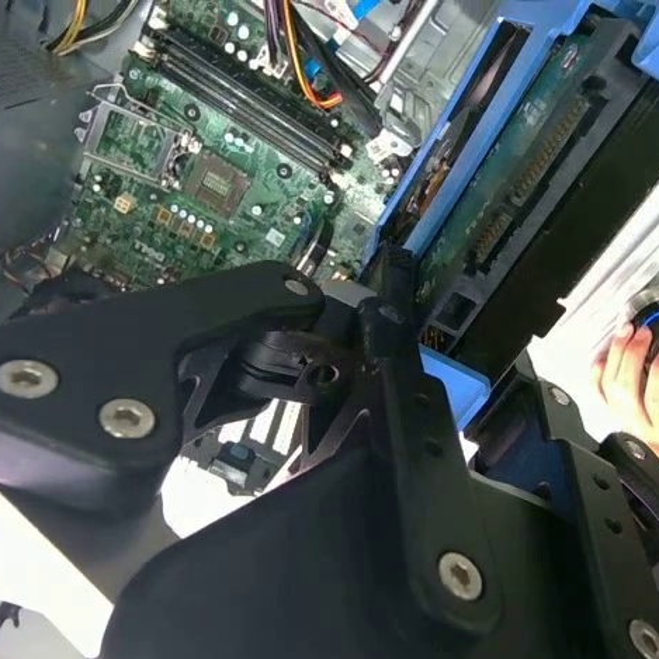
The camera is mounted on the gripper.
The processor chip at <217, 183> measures 41 mm across.
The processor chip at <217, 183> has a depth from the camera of 423 mm.
